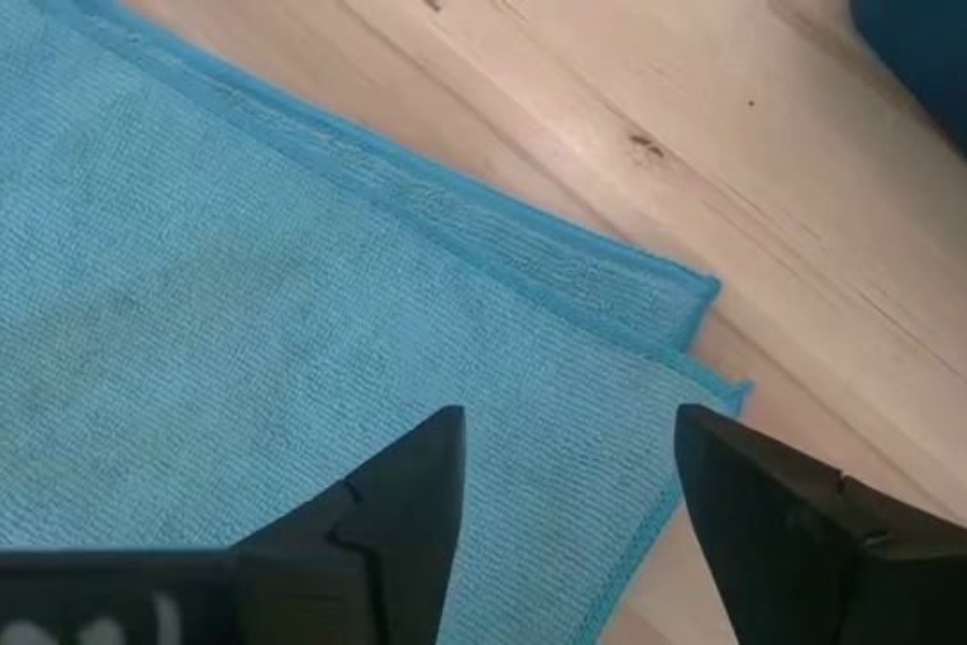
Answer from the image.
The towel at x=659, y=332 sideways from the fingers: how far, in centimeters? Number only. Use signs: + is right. +3
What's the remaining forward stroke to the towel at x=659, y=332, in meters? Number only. 0.06
